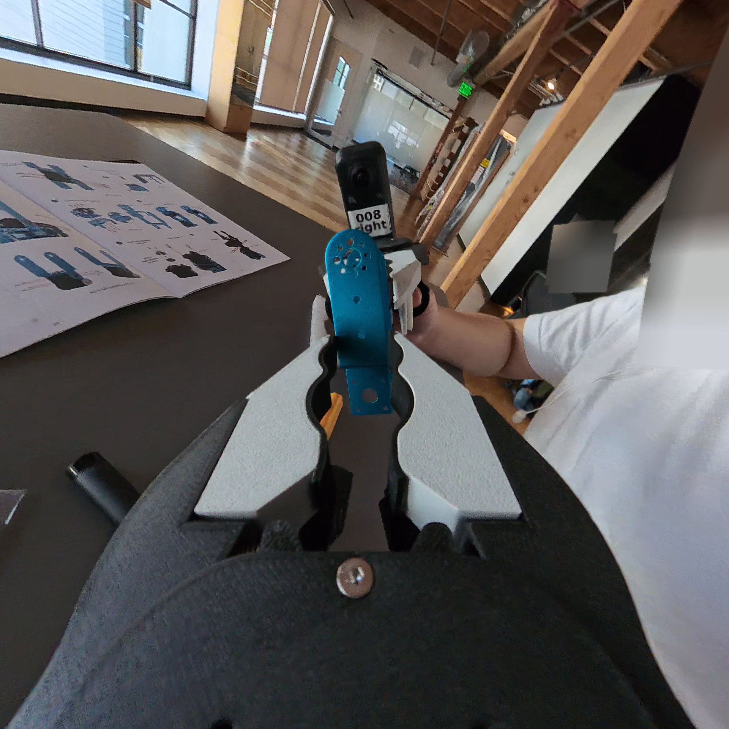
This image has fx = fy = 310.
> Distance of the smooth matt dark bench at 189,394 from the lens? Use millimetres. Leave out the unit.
236
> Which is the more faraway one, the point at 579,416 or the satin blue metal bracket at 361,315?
point at 579,416
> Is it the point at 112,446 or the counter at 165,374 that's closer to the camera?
point at 112,446
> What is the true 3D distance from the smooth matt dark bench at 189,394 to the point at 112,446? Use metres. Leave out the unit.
0.058
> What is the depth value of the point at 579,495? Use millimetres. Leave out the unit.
270
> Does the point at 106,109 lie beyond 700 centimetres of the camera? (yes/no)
no
